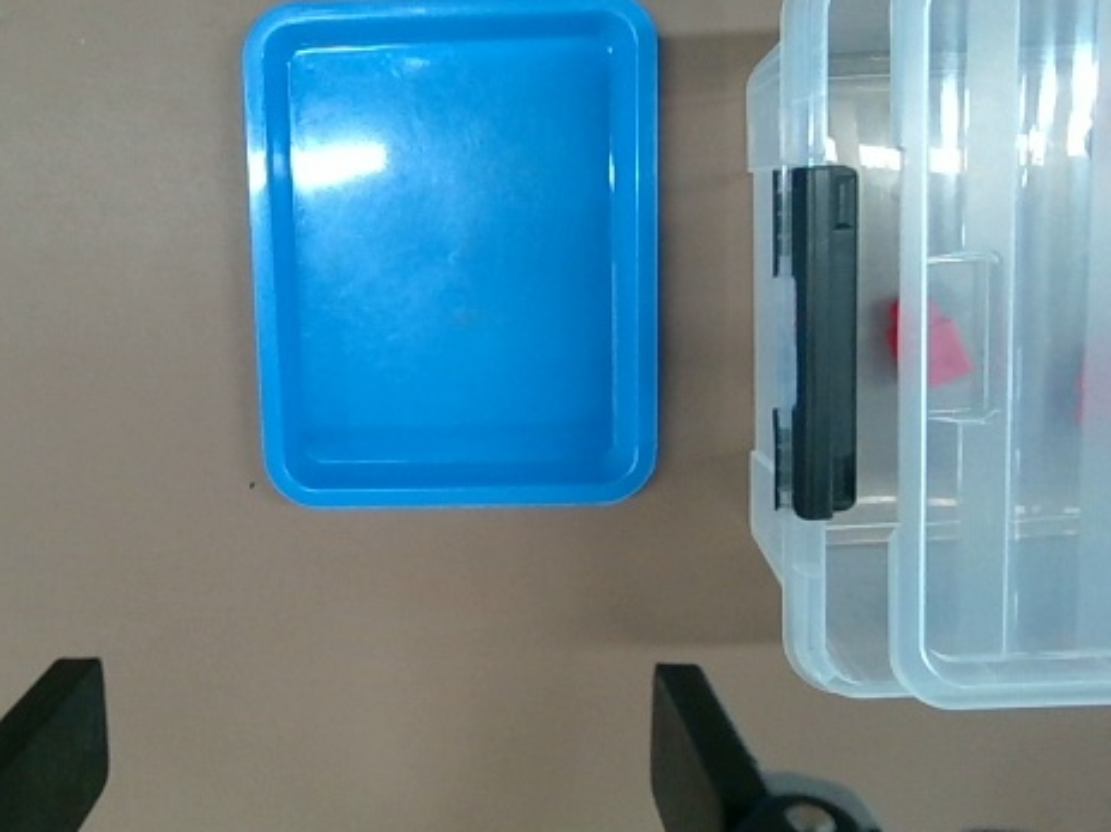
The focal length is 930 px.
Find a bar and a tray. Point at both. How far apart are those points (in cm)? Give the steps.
Bar: pixel (824, 346), depth ≈ 46.1 cm
Tray: pixel (277, 260), depth ≈ 62.5 cm
Difference in the image plane ≈ 30.6 cm
Depth difference = 62.5 − 46.1 = 16.4 cm
Distance = √(difference in the image plane² + depth difference²) = √(30.6² + 16.4²) = 34.7 cm
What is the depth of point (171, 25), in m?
0.625
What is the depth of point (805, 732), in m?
0.676
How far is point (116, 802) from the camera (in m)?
0.707
